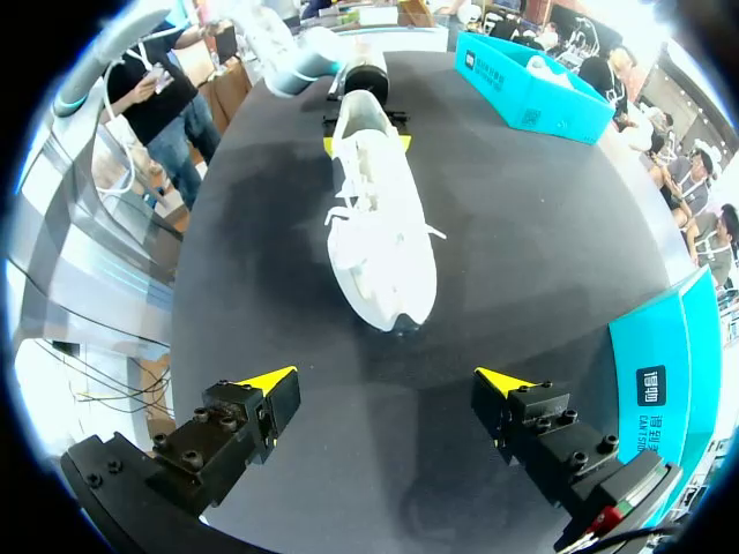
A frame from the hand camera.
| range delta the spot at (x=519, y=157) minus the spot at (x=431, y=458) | 14.1cm |
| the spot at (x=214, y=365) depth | 24.2cm |
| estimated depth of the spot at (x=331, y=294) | 27.0cm |
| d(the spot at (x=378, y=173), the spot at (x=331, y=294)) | 14.1cm |
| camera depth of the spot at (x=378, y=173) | 22.6cm |
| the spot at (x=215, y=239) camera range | 30.6cm |
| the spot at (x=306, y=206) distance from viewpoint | 31.5cm |
